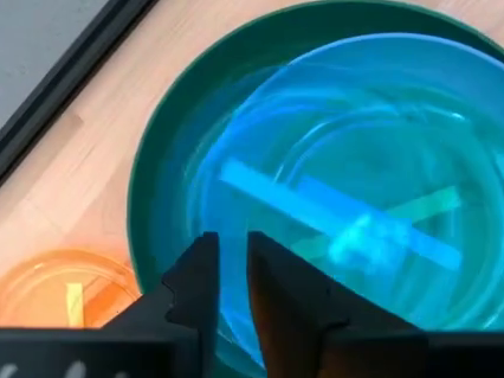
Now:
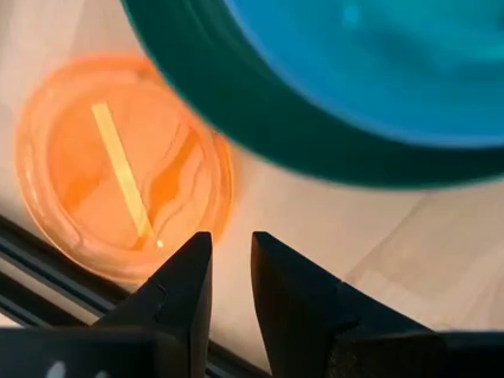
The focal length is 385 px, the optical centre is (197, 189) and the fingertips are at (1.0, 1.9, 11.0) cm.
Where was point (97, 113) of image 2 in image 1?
[70, 290]
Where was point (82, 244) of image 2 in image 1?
out of view
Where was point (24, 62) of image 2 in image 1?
[21, 232]
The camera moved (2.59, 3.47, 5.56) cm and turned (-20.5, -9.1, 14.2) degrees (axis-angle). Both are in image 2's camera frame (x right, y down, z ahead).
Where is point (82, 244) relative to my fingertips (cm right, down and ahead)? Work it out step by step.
Same point in image 1: out of view, so can't triangulate
Depth ≈ 27.3 cm
Right of the camera = (x - centre x) · depth / focal length = (82 - 197) · 27.3 / 385 = -8.2 cm
Down from the camera = (y - centre y) · depth / focal length = (244 - 189) · 27.3 / 385 = 3.9 cm
From the fingertips = (right, down, depth) - fingertips = (-8.2, 3.9, 27.3) - (1.0, 1.9, 11.0) = (-9.2, 2.0, 16.3) cm
Would the fingertips close on that exact spot? no
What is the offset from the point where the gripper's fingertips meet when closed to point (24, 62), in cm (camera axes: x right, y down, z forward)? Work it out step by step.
Same point in image 1: (21, 232)
Lens distortion: small
With the camera's turn undone = (21, 232) rotated by (20.5, 9.1, -14.2) degrees = (88, 128)
Shift in y = 128 - 62 = 66 px
Pixels from centre = 128 - 189 = -61 px
Depth = (focal length · move down - pixels from centre · move ahead) / shift = (385 · 3.47 - (-61) · 5.56) / 66 = (1335.95 - (-339.16)) / 66 = 1675.11 / 66 = 25.4 cm
Right of the camera ≈ -11.6 cm
Down from the camera ≈ -8.5 cm
From the fingertips = (right, down, depth) - fingertips = (-11.6, -8.5, 25.4) - (1.0, 1.9, 11.0) = (-12.6, -10.4, 14.4) cm
Would the fingertips close on that exact spot? no
